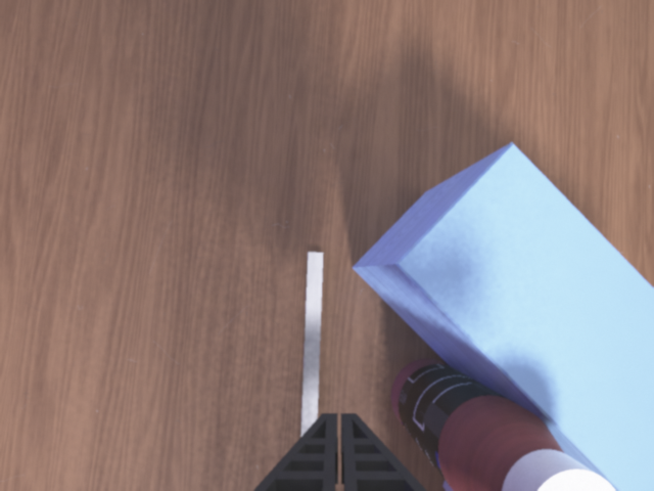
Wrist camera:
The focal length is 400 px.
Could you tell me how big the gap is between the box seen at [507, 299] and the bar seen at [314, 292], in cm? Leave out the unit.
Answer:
1.7
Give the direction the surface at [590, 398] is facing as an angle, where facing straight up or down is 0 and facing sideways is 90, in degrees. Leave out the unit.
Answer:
0
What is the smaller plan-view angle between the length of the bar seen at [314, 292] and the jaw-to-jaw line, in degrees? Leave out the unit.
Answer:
88
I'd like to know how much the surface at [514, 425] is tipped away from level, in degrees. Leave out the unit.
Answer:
71
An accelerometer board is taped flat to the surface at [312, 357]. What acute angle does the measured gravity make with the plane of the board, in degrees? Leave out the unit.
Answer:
90
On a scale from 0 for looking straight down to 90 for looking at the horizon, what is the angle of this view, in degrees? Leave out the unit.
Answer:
7
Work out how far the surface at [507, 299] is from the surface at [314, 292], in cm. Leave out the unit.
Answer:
10.8
